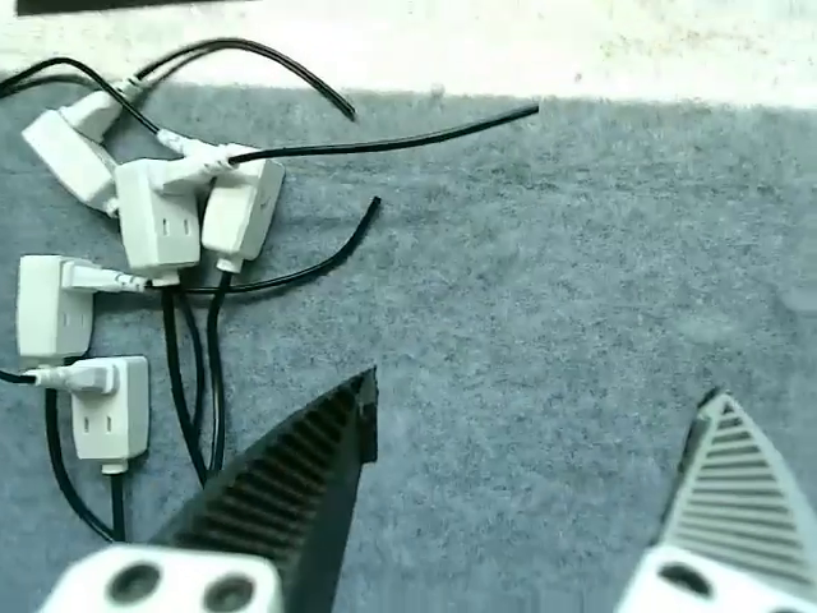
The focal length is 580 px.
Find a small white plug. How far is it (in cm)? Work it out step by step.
Location: (243, 201)
Endpoints: (222, 270), (254, 161)
Apparent size = sqrt((254 - 222)^2 + (270 - 161)^2) = 114 px
Actual size ≈ 5.1 cm
Depth = focal length * actual size / apparent size = 580 * 5.1 / 114 = 25.9 cm
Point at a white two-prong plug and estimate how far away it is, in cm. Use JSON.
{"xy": [109, 388], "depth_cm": 26.8}
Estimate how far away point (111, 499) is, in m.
0.28
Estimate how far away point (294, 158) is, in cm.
28.1
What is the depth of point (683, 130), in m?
0.25
